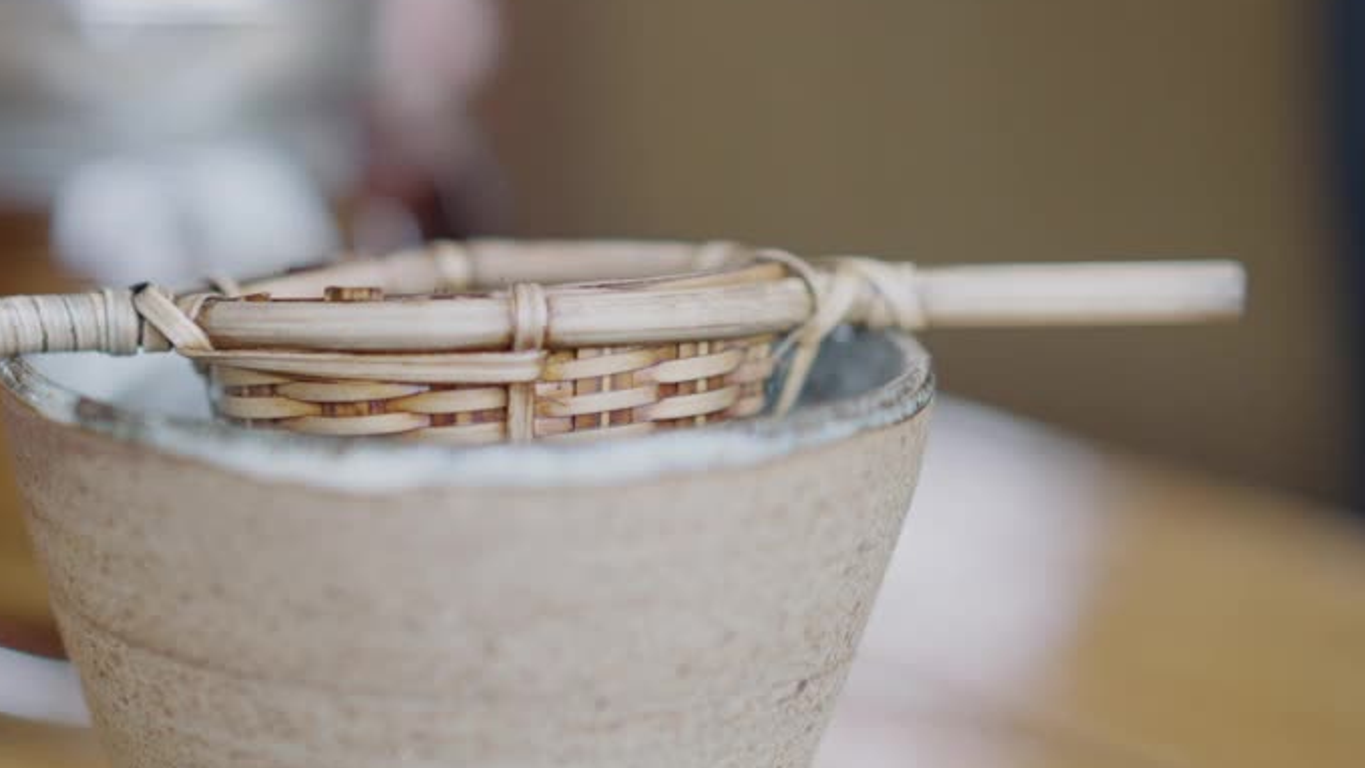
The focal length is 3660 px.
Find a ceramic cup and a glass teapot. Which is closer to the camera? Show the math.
Ceramic cup: pixel (467, 652), depth ~ 34.3 cm
Glass teapot: pixel (31, 185), depth ~ 47.5 cm
Depths: 34.3 < 47.5
Closer to the camera: ceramic cup
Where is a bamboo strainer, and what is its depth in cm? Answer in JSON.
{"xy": [501, 332], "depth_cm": 35.4}
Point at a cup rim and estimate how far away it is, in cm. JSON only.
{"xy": [483, 461], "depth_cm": 33.8}
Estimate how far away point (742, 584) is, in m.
0.347
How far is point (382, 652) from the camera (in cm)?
34.4
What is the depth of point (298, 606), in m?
0.344
